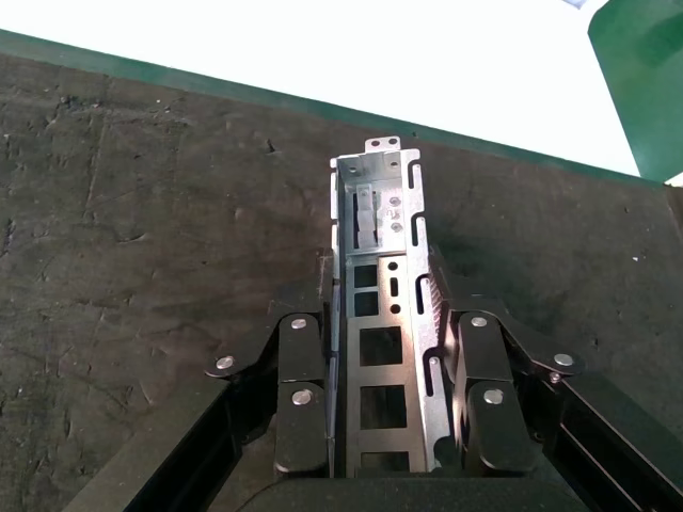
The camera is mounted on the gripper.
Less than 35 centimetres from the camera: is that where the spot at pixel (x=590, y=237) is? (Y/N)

Y

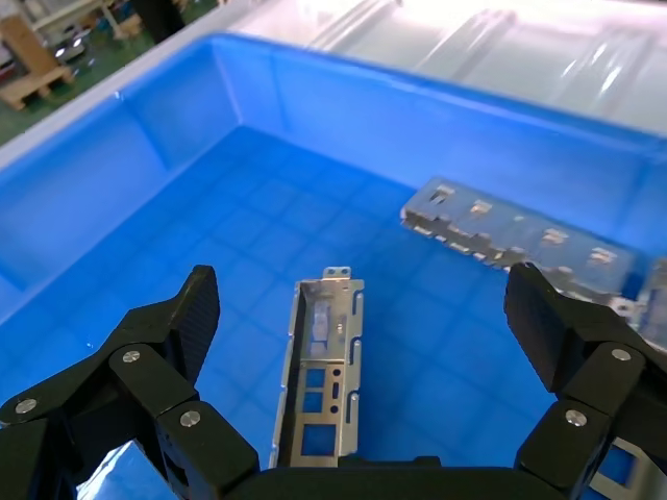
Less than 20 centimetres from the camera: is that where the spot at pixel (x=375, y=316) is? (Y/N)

N

